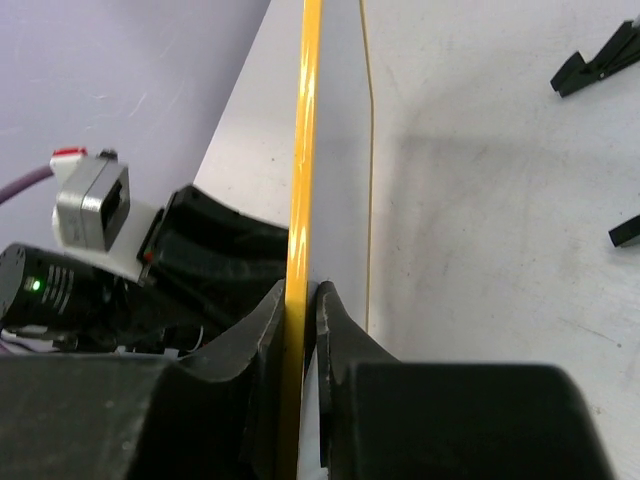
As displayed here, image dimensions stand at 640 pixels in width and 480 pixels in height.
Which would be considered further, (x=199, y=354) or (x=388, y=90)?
(x=388, y=90)

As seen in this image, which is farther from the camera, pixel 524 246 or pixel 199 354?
pixel 524 246

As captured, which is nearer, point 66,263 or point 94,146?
point 66,263

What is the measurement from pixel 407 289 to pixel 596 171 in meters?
0.193

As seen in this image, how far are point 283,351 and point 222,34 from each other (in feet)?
2.870

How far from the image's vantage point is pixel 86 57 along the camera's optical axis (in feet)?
2.258

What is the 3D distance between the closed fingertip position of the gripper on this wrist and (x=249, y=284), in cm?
11.6

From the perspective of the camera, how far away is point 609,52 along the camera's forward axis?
30.8cm

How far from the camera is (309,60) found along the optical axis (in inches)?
5.12

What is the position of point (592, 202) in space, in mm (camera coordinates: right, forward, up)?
(218, 310, 35)

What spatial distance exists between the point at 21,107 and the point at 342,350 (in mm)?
807

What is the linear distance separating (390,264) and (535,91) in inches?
8.60

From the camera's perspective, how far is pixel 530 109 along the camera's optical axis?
1.201 feet

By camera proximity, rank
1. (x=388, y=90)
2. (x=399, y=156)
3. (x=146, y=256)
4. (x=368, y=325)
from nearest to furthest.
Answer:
(x=146, y=256)
(x=368, y=325)
(x=399, y=156)
(x=388, y=90)

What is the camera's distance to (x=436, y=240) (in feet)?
1.305

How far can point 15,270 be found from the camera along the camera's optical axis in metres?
0.248

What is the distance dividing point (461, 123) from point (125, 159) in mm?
654

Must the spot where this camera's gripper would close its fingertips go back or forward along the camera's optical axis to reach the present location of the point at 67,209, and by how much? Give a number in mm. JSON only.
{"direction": "forward", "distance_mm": 61}

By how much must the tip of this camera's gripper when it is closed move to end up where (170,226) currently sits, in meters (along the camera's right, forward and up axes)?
(-0.095, 0.116, 0.030)

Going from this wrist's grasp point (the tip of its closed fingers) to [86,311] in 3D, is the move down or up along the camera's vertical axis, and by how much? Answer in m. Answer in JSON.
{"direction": "down", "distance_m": 0.029}

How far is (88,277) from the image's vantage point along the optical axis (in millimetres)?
274

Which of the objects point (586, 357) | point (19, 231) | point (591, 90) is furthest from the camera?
point (19, 231)

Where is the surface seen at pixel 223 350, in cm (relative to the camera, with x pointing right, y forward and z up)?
(-2.1, 8.3, -2.2)

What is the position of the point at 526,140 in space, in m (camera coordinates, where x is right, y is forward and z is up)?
(0.192, 0.361, 0.098)

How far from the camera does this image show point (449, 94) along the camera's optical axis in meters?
0.435

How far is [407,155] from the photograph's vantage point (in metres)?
0.454

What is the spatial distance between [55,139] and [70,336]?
0.576m
